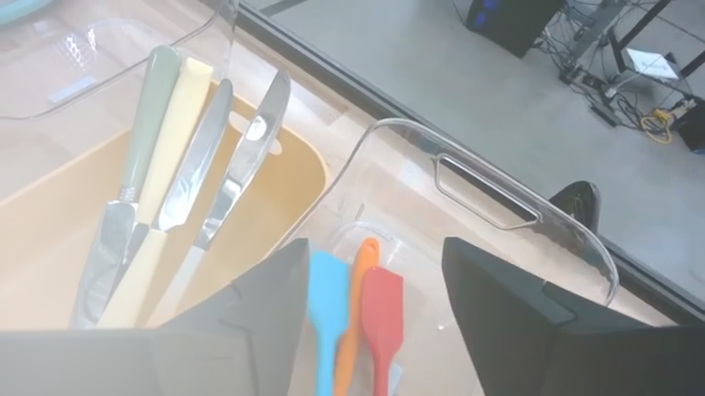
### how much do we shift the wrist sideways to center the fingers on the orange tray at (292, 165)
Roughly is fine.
Left 5 cm.

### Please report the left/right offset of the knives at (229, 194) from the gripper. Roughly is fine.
Left 8 cm.

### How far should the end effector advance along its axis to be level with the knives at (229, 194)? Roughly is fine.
About 11 cm.

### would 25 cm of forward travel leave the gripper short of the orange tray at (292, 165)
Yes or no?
No.

